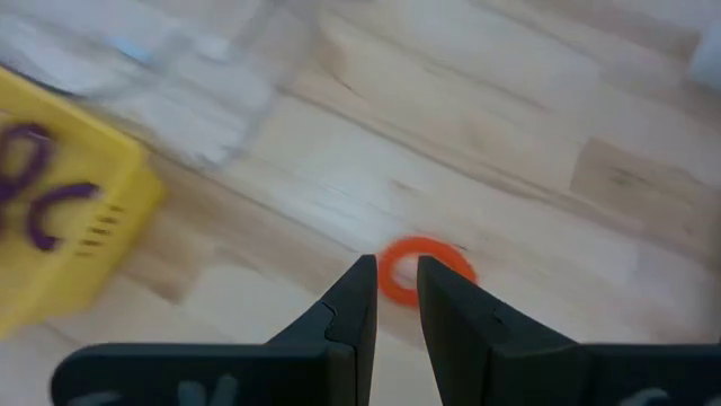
<question>Passing an item from the spot of the orange spring keychain at column 411, row 246 to the spot of the purple keychain at column 30, row 131, which image direction does it move: right or left?
1. left
2. right</question>
<answer>1. left</answer>
<question>If the image's left-right axis were kept as is, which side of the purple keychain at column 30, row 131 would the orange spring keychain at column 411, row 246 be on: right or left?
1. left
2. right</question>
<answer>2. right</answer>
